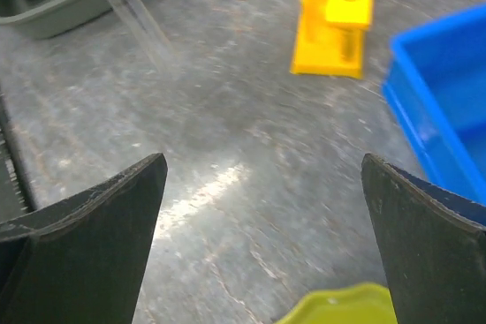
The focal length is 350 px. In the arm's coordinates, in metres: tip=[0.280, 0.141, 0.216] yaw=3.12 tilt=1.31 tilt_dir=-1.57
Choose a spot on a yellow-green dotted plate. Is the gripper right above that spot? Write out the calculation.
Yellow-green dotted plate: at (362, 305)
Where the gripper would land: (289, 227)
Offset right in the image ≈ 0.059 m
Offset up in the image ≈ -0.066 m
Image right, in the arm's axes = (cos(yaw), sin(yaw)) = (cos(3.12), sin(3.12)) = (-1.000, 0.022)
Image up, in the arm's axes = (-sin(yaw), cos(yaw)) = (-0.022, -1.000)
Move = offset right × image right + offset up × image up = 0.059 × (-1.000, 0.022) + (-0.066) × (-0.022, -1.000) = (-0.058, 0.067) m
Target = tip + move = (0.280, 0.141) + (-0.058, 0.067) = (0.222, 0.208) m
Length of the move = √((-0.058)² + 0.067²) = 0.089 m
Lined up (within 0.02 m)? 0.089 ≥ 0.02, so no
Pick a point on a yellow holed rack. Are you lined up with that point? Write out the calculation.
Yellow holed rack: at (337, 3)
Where the gripper would land: (289, 227)
Offset right in the image ≈ 0.056 m
Offset up in the image ≈ 0.183 m
Image right, in the arm's axes = (cos(yaw), sin(yaw)) = (cos(3.12), sin(3.12)) = (-1.000, 0.022)
Image up, in the arm's axes = (-sin(yaw), cos(yaw)) = (-0.022, -1.000)
Move = offset right × image right + offset up × image up = 0.056 × (-1.000, 0.022) + 0.183 × (-0.022, -1.000) = (-0.060, -0.182) m
Target = tip + move = (0.280, 0.141) + (-0.060, -0.182) = (0.220, -0.041) m
Length of the move = √((-0.060)² + (-0.182)²) = 0.192 m
Lined up (within 0.02 m)? 0.192 ≥ 0.02, so no
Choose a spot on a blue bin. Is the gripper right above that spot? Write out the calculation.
Blue bin: at (468, 84)
Where the gripper would land: (289, 227)
Offset right in the image ≈ 0.196 m
Offset up in the image ≈ 0.139 m
Image right, in the arm's axes = (cos(yaw), sin(yaw)) = (cos(3.12), sin(3.12)) = (-1.000, 0.022)
Image up, in the arm's axes = (-sin(yaw), cos(yaw)) = (-0.022, -1.000)
Move = offset right × image right + offset up × image up = 0.196 × (-1.000, 0.022) + 0.139 × (-0.022, -1.000) = (-0.199, -0.135) m
Target = tip + move = (0.280, 0.141) + (-0.199, -0.135) = (0.081, 0.006) m
Length of the move = √((-0.199)² + (-0.135)²) = 0.240 m
Lined up (within 0.02 m)? 0.240 ≥ 0.02, so no
